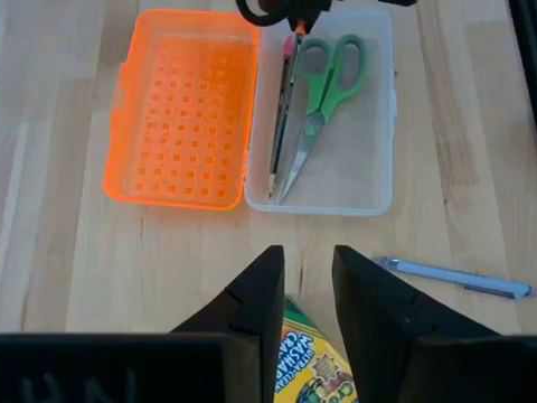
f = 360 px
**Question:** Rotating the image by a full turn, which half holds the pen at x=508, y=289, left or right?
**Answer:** right

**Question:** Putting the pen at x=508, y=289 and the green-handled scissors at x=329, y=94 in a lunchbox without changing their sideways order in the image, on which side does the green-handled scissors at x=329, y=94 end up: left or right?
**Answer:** left

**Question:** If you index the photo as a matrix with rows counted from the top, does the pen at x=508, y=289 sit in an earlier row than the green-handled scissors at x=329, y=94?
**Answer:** no

